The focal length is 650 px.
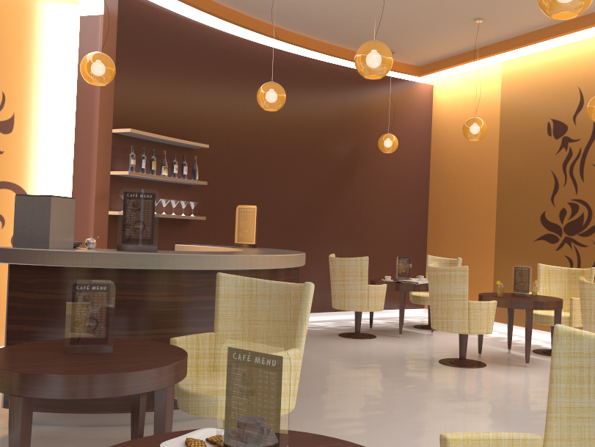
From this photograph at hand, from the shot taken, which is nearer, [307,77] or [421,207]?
[307,77]

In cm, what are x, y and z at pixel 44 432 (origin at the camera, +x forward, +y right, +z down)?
(399, -152, 126)

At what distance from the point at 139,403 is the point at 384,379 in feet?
9.56

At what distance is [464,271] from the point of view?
6219 mm

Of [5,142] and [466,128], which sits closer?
[5,142]

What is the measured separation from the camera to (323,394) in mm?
5126

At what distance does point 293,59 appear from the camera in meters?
9.23

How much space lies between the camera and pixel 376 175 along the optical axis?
10.1 meters

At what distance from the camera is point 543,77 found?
8692 millimetres

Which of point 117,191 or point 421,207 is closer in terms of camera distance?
point 117,191

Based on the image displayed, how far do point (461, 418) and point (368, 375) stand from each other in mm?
1418

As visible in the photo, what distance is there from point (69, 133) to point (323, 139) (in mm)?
3632

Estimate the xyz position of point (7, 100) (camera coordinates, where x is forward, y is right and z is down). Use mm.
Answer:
(6620, -2885, -1221)

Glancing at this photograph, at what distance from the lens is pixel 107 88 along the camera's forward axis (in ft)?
23.0

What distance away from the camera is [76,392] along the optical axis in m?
2.57

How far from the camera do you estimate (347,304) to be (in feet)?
25.8

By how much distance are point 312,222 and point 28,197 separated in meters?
5.60

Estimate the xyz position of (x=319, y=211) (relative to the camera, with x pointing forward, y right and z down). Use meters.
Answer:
(9.55, 0.33, -0.17)

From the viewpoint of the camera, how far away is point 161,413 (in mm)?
2813

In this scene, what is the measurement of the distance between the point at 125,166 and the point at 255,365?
6.03 meters

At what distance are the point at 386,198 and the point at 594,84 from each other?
350cm

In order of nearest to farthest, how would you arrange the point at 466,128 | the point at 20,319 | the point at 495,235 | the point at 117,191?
the point at 20,319
the point at 117,191
the point at 466,128
the point at 495,235

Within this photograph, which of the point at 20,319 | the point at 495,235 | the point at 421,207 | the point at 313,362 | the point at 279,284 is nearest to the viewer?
the point at 279,284
